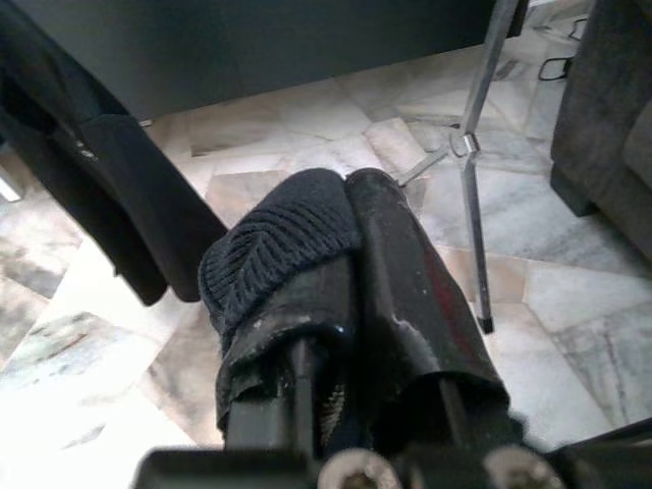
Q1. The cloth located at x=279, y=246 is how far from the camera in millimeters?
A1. 63 millimeters

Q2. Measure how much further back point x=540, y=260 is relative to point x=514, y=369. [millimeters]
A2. 135 millimeters

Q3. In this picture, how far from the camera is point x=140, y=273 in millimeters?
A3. 751 millimeters

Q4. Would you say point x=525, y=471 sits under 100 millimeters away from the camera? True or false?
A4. true

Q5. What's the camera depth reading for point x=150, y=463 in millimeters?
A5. 61 millimeters

